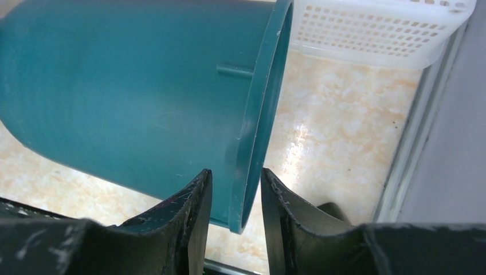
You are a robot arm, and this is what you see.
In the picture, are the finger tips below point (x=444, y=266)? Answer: no
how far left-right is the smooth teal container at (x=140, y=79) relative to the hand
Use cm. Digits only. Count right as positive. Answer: -6.6
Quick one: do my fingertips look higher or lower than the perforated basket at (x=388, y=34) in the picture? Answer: lower
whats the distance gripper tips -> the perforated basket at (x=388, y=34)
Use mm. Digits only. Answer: 297
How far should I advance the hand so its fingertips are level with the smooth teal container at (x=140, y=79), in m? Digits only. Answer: 0.059
